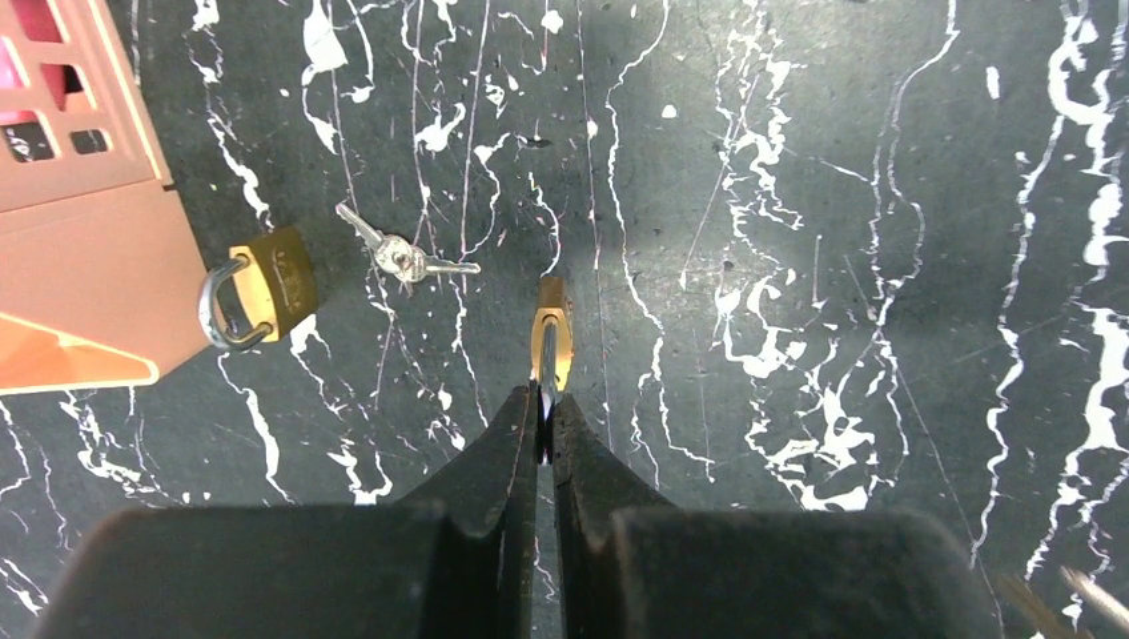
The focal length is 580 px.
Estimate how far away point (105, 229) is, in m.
0.191
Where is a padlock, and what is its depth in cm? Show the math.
Location: (268, 269)
Edges: (237, 246), (274, 341)
Span in the image = sqrt((274 - 237)^2 + (341 - 246)^2) = 102 px
True span ≈ 3.6 cm
Depth = focal length * true span / span in the image = 580 * 3.6 / 102 = 20.5 cm
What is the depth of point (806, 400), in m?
0.234
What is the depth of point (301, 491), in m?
0.280
